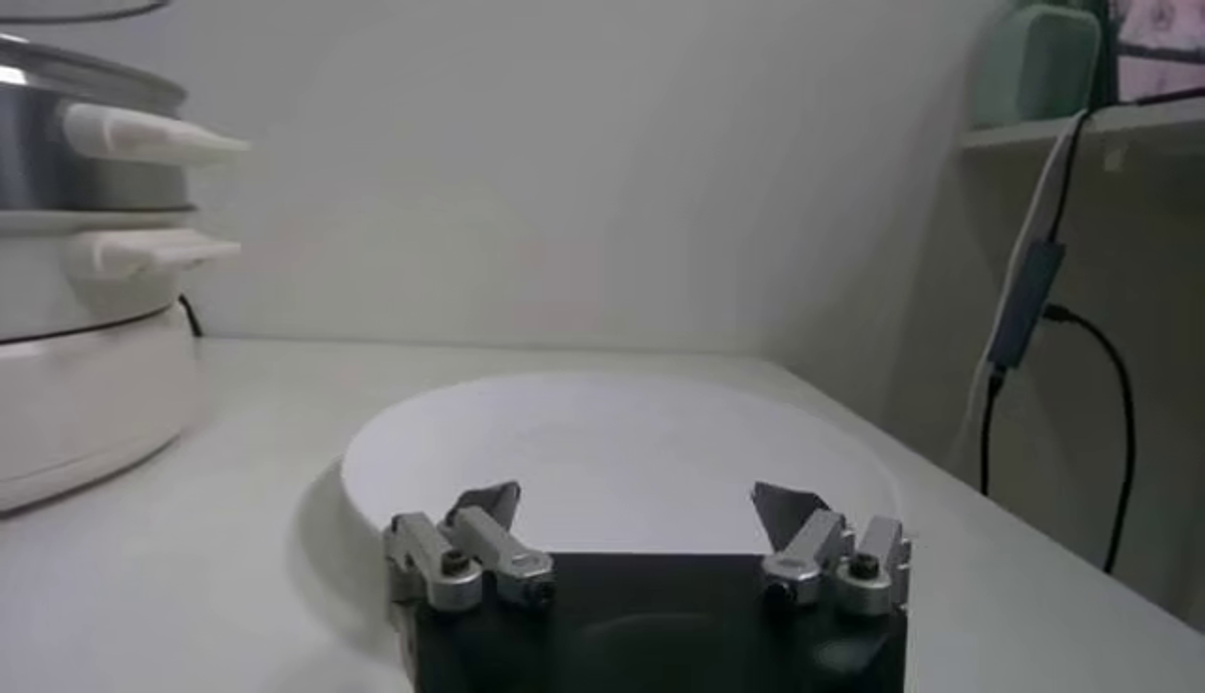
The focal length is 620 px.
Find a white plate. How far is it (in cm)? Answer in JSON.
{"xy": [637, 452], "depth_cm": 43.1}
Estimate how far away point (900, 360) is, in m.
0.803
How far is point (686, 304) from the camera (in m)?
0.733
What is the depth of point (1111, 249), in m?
0.750
